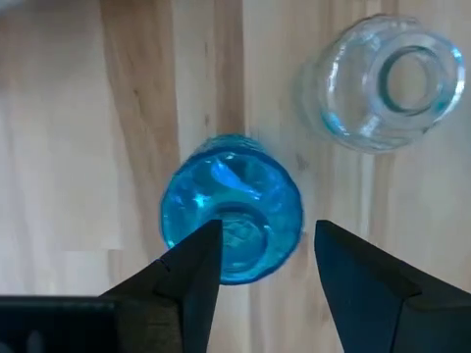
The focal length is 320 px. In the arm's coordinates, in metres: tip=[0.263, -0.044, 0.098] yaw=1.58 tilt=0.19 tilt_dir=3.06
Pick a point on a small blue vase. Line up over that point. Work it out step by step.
Small blue vase: pixel (233, 208)
Where the gripper would land: (269, 220)
Gap right in the picture ≈ -0.014 m
Gap up in the picture ≈ 0.005 m
Picture right, in the arm's axes = (cos(yaw), sin(yaw)) = (cos(1.58), sin(1.58)) = (-0.009, 1.000)
Picture up, in the arm's axes = (-sin(yaw), cos(yaw)) = (-1.000, -0.009)
Move = gap right · picture right + gap up · picture up = -0.014 · (-0.009, 1.000) + 0.005 · (-1.000, -0.009) = (-0.005, -0.014) m
Goal = tip + move = (0.263, -0.044) + (-0.005, -0.014) = (0.258, -0.058) m
Length of the move = √((-0.005)² + (-0.014)²) = 0.015 m
Lined up already (within 0.02 m)? 0.015 < 0.02, so yes
